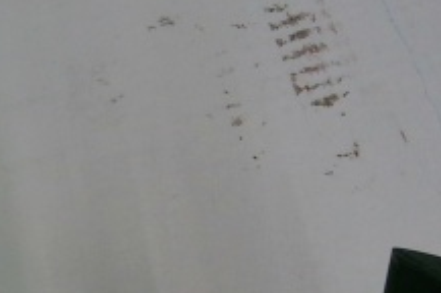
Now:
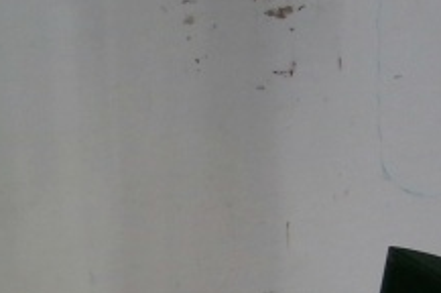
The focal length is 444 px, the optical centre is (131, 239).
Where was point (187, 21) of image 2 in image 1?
[236, 123]
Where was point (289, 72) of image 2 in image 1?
[354, 153]
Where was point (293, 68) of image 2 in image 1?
[357, 149]
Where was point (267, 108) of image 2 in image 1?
[341, 192]
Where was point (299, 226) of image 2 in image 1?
out of view
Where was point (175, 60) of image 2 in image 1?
[231, 160]
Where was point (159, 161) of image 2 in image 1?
[237, 266]
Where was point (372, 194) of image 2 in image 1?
out of view
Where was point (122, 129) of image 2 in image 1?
[189, 237]
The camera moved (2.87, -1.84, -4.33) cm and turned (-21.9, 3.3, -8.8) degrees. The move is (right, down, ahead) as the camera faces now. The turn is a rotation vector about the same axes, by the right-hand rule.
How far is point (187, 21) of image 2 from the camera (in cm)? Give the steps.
Match in image 1: (236, 123)
Lens distortion: small
Without the rotation = (236, 123) rotated by (21.9, -3.3, 8.8) degrees = (261, -65)
Shift in y = -65 - 21 = -86 px
Pixels from centre = -65 - 239 = -304 px
Depth = (focal length * move down - pixels from centre * move ahead) / shift = (444 * (-1.84) - (-304) * (-4.33)) / (-86) = (-816.96 - 1316.32) / (-86) = -2133.28 / (-86) = 24.8 cm
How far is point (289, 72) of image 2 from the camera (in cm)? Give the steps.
Match in image 1: (354, 153)
Lens distortion: small
Without the rotation = (354, 153) rotated by (21.9, -3.3, 8.8) degrees = (378, 0)
Shift in x = 378 - 289 = 89 px
Pixels from centre = 378 - 131 = 247 px
Depth = (focal length * move right - pixels from centre * move ahead) / shift = (444 * 2.87 - 247 * (-4.33)) / 89 = (1274.28 - (-1069.51)) / 89 = 2343.79 / 89 = 26.3 cm
